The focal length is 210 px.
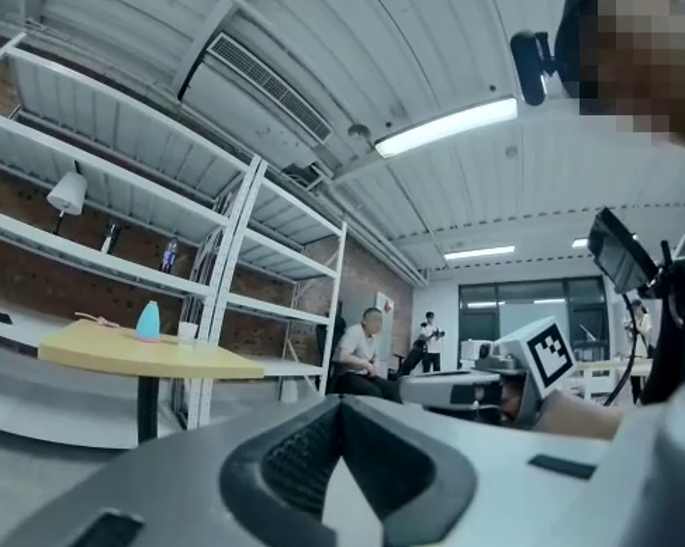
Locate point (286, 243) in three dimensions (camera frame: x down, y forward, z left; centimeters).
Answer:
(-31.9, 222.0, 59.6)

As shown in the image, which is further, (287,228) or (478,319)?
(478,319)

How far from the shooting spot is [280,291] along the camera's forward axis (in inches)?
83.60

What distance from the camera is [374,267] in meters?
3.745

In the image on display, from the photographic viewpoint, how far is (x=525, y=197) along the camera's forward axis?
7.379 ft

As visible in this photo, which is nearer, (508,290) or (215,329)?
(215,329)

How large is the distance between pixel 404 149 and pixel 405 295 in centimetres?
359.7

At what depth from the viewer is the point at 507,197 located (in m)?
2.364

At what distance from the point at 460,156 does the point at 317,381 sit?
285.7 centimetres

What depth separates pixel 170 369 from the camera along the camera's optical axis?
1.260ft

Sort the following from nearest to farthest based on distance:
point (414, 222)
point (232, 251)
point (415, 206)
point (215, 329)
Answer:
point (215, 329) → point (232, 251) → point (415, 206) → point (414, 222)

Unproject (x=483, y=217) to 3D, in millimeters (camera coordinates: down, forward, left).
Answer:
(-886, 2851, -2115)

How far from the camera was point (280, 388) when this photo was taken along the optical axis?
1.875 m

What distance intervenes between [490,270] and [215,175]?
515.8cm

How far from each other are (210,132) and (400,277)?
413.1 cm

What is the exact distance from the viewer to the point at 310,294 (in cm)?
247.3

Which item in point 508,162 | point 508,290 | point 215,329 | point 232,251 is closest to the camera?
point 215,329

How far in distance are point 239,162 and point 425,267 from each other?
4.529 meters

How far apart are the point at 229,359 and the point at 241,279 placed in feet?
4.319

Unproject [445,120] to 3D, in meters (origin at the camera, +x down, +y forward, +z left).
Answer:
(-1.197, 1.373, -0.779)

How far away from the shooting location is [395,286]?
14.347 feet

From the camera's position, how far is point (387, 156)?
5.856 feet

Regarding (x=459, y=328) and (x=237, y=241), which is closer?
(x=237, y=241)
